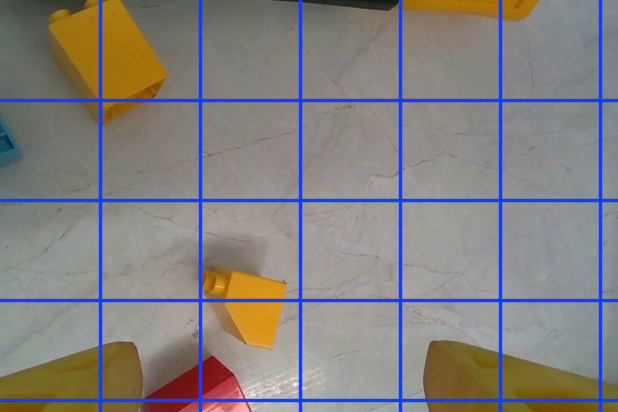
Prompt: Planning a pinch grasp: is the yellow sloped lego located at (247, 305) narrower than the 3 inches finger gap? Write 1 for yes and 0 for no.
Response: 1

